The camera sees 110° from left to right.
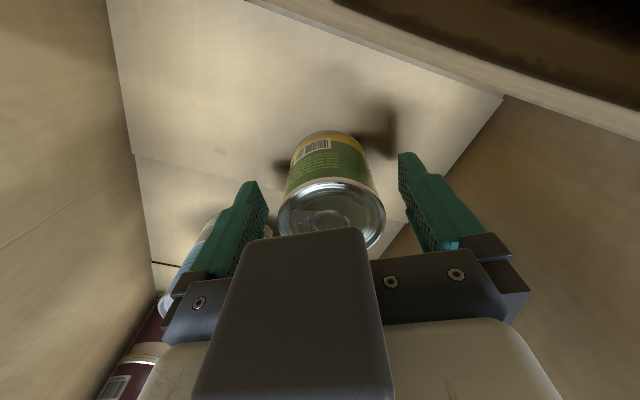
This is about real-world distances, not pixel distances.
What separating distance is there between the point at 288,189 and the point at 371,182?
47 mm

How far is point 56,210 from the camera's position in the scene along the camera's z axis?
130 millimetres

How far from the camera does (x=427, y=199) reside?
10.4cm

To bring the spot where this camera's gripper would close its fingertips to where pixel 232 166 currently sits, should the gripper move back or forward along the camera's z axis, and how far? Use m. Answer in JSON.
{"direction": "forward", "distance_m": 0.028}

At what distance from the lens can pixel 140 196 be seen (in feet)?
0.68

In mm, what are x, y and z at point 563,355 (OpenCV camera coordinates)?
(100, 64, 93)

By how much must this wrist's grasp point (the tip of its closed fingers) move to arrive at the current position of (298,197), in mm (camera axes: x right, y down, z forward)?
(-17, 10, -37)

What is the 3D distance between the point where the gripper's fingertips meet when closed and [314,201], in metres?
0.04

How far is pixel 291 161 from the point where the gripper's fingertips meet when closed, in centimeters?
3.5

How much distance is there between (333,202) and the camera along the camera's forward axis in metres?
0.12

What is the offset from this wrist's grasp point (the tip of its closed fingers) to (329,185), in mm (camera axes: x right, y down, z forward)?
(-1, 3, -42)

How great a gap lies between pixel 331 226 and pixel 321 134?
69 mm

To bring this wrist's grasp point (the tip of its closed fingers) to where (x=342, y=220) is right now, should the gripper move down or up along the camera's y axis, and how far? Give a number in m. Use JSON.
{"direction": "down", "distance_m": 0.023}

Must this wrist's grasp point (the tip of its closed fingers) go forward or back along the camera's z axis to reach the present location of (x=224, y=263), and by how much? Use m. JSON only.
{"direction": "back", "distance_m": 0.057}

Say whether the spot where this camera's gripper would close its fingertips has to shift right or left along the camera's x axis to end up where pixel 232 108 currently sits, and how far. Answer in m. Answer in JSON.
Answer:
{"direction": "left", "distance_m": 0.066}

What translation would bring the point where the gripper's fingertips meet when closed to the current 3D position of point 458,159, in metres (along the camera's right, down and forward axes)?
(0.104, -0.021, 0.021)

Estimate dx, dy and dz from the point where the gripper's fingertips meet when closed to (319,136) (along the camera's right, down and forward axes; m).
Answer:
(-0.006, -0.034, 0.002)

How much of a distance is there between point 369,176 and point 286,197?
2.01 inches

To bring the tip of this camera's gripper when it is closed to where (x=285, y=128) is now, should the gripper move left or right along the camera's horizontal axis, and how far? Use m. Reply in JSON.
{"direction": "left", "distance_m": 0.031}

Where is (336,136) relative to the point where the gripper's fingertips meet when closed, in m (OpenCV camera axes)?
(0.006, -0.034, 0.000)
